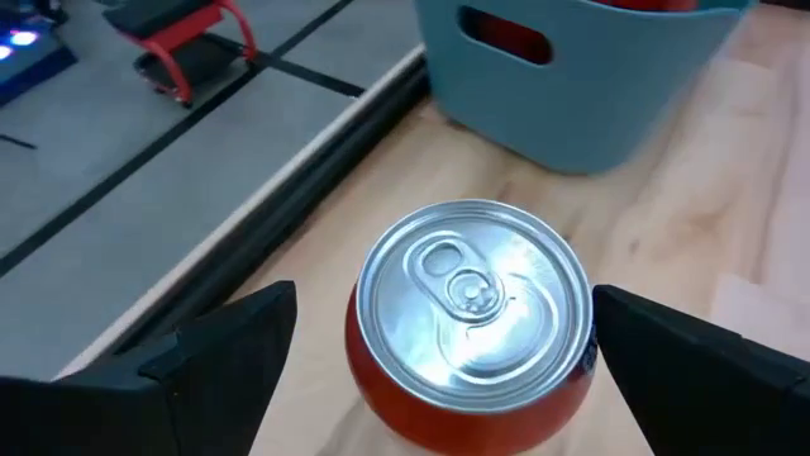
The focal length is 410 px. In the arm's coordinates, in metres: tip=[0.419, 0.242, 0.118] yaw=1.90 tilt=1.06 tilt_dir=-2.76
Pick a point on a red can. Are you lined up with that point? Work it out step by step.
Red can: at (471, 337)
Where the gripper would land if it went straight down: (446, 303)
Error right in the picture ~ 0.005 m
Error up in the picture ~ -0.013 m
Picture right, in the arm's axes = (cos(yaw), sin(yaw)) = (cos(1.90), sin(1.90)) = (-0.323, 0.946)
Picture up, in the arm's axes = (-sin(yaw), cos(yaw)) = (-0.946, -0.323)
Move = error right * picture right + error up * picture up = 0.005 * (-0.323, 0.946) + (-0.013) * (-0.946, -0.323) = (0.011, 0.009) m
Target = tip + move = (0.419, 0.242) + (0.011, 0.009) = (0.430, 0.251) m
Distance to move = sqrt(0.011**2 + 0.009**2) = 0.014 m
Lined up (within 0.02 m)? 0.014 < 0.02, so yes
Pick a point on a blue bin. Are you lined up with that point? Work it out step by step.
Blue bin: at (570, 109)
Where the gripper would land if it went straight down: (446, 303)
Error right in the picture ~ 0.079 m
Error up in the picture ~ 0.150 m
Picture right, in the arm's axes = (cos(yaw), sin(yaw)) = (cos(1.90), sin(1.90)) = (-0.323, 0.946)
Picture up, in the arm's axes = (-sin(yaw), cos(yaw)) = (-0.946, -0.323)
Move = error right * picture right + error up * picture up = 0.079 * (-0.323, 0.946) + 0.150 * (-0.946, -0.323) = (-0.167, 0.026) m
Target = tip + move = (0.419, 0.242) + (-0.167, 0.026) = (0.252, 0.268) m
Distance to move = sqrt((-0.167)**2 + 0.026**2) = 0.169 m
Lined up (within 0.02 m)? 0.169 >= 0.02, so no
